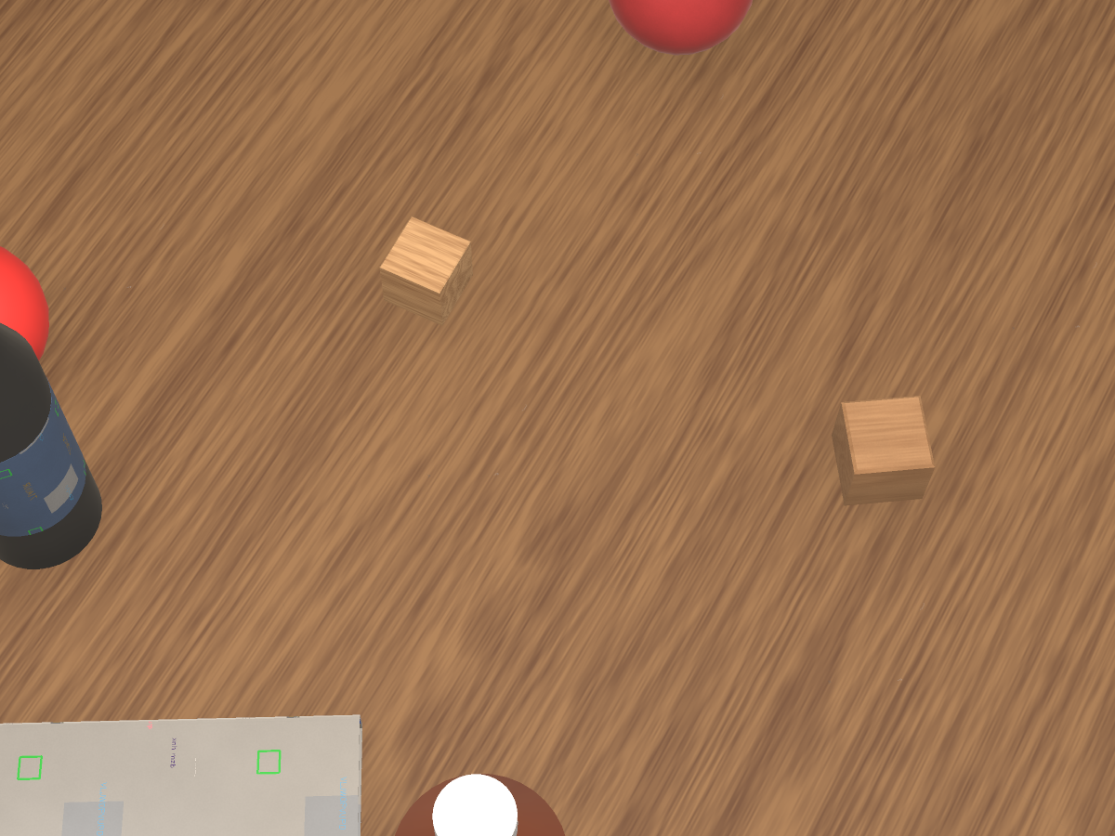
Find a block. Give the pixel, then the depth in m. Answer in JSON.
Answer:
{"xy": [883, 450], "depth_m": 0.957}

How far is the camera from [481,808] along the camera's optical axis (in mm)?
707

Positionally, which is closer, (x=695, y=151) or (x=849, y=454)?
(x=849, y=454)

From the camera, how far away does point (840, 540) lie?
3.209ft

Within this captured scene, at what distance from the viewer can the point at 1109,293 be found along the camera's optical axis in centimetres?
104.3

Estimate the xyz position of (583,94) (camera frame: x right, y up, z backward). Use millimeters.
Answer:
(15, 178, -1098)

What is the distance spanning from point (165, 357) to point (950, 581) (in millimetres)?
409

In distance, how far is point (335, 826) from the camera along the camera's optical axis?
2.938ft

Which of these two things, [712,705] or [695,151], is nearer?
[712,705]

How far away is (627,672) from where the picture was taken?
3.105ft

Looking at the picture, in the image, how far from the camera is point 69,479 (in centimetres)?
92.2

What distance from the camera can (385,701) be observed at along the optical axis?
3.080ft

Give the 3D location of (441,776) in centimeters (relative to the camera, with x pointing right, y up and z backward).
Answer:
(-5.3, -16.5, -92.3)

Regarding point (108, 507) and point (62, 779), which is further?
point (108, 507)

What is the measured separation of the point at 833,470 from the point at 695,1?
0.853ft

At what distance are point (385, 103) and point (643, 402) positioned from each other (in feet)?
0.753

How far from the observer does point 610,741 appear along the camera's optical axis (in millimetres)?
931

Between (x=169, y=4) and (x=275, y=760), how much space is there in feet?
1.484
